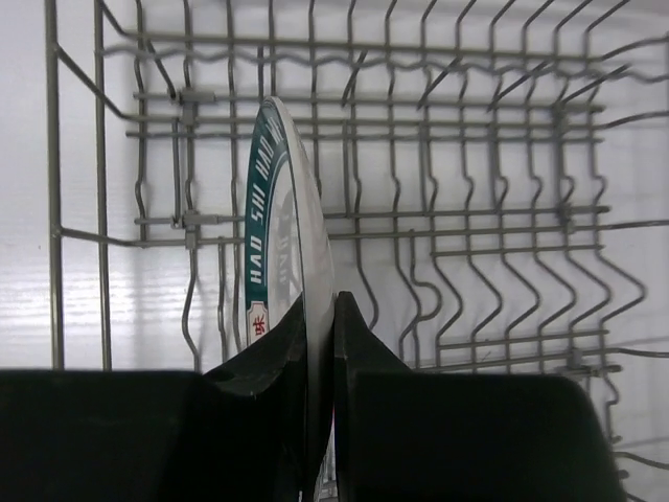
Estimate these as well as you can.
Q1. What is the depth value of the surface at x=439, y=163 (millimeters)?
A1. 315 millimeters, roughly.

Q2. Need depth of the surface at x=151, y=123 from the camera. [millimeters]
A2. Close to 274 millimeters.

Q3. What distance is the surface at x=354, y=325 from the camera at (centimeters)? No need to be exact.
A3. Around 11 centimeters.

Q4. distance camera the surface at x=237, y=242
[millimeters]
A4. Close to 281 millimeters.

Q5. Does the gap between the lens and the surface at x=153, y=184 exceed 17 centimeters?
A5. Yep

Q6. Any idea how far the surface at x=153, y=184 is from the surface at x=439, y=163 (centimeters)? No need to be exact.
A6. It comes to 21 centimeters.

